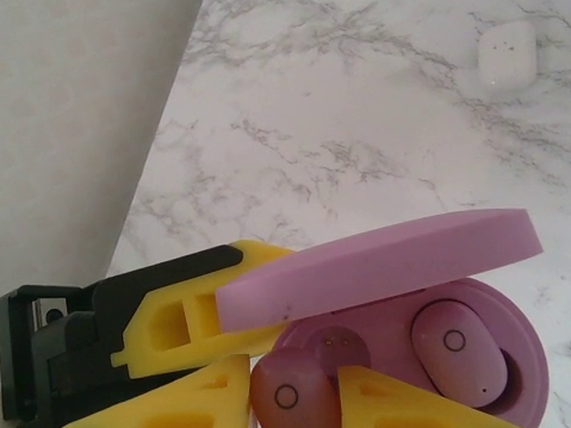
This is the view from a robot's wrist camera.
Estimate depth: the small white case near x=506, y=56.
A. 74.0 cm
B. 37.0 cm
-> B
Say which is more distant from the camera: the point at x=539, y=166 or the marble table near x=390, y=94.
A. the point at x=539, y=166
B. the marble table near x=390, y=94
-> B
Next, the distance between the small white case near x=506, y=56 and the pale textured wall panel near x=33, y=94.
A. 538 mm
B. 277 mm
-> A
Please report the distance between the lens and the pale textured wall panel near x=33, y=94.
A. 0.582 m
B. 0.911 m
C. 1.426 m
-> A
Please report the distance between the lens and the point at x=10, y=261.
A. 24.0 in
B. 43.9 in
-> A
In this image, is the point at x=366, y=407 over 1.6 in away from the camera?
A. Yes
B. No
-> A
